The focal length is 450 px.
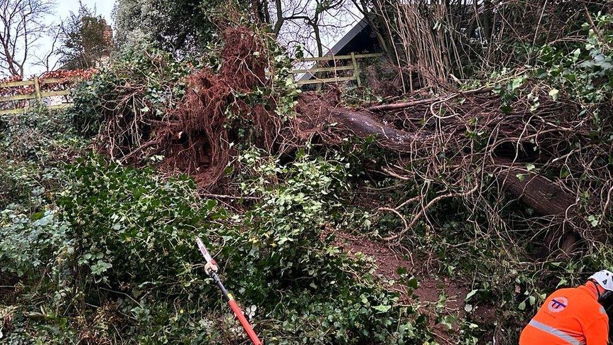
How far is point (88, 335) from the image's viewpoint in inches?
160

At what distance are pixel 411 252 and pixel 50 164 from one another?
578cm

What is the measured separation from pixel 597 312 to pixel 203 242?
11.6 feet

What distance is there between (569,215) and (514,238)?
69cm

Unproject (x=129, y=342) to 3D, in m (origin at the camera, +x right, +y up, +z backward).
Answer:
(-1.65, -1.59, -4.17)

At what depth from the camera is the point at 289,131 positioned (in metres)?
6.46

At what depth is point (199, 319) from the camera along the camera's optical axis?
4.20 m

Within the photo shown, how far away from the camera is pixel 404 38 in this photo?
7.79 metres

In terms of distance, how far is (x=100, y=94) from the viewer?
779 cm

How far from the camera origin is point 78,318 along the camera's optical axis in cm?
418

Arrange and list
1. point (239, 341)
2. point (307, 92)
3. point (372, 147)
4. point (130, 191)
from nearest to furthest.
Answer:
point (239, 341) < point (130, 191) < point (372, 147) < point (307, 92)

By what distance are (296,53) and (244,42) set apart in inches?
31.6

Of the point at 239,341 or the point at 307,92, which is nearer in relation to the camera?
the point at 239,341

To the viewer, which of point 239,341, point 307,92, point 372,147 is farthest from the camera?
point 307,92

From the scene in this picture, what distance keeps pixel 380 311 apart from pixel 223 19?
5.49 metres

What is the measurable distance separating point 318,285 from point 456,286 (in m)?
1.60

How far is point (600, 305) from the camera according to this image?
145 inches

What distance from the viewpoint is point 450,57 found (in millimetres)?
8305

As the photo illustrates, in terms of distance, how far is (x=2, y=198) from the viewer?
6.29m

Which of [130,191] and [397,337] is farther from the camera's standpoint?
[130,191]

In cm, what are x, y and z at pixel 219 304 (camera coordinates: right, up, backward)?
(-84, -127, -429)

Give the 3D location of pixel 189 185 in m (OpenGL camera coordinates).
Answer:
(-1.45, -0.16, -5.53)

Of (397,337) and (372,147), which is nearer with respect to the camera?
(397,337)
